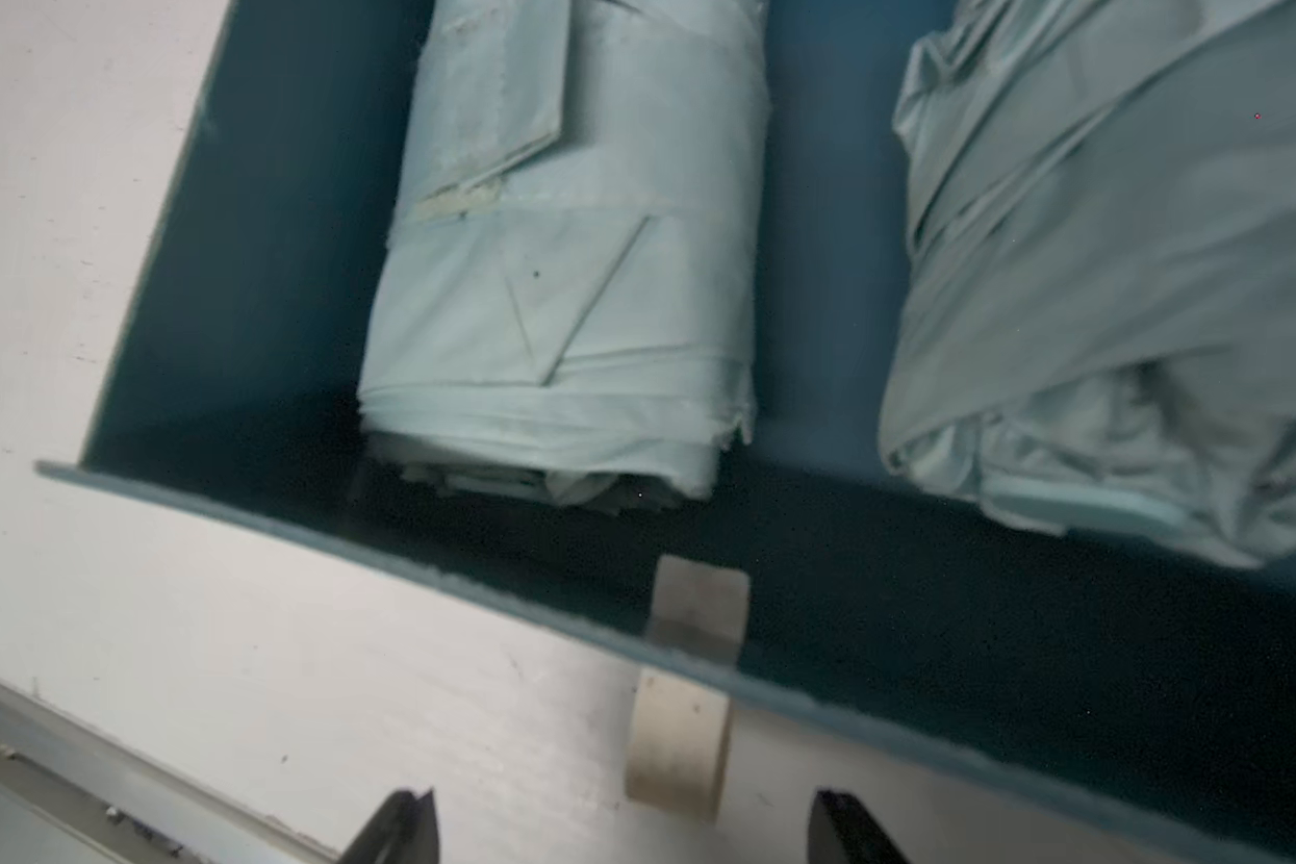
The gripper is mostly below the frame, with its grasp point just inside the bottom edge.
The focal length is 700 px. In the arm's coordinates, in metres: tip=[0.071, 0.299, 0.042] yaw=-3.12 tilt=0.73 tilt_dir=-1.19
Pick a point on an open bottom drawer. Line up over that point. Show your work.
Open bottom drawer: at (1008, 677)
Spot straight below the gripper: (624, 816)
Error right in the image ≈ 0.056 m
Error up in the image ≈ 0.018 m
Image right, in the arm's axes = (cos(yaw), sin(yaw)) = (cos(-3.12), sin(-3.12)) = (-1.000, -0.022)
Image up, in the arm's axes = (-sin(yaw), cos(yaw)) = (0.022, -1.000)
Move = error right · image right + error up · image up = 0.056 · (-1.000, -0.022) + 0.018 · (0.022, -1.000) = (-0.056, -0.019) m
Target = tip + move = (0.071, 0.299) + (-0.056, -0.019) = (0.015, 0.280) m
Distance to move = √((-0.056)² + (-0.019)²) = 0.059 m
Already lined up (within 0.02 m)? 0.059 ≥ 0.02, so no
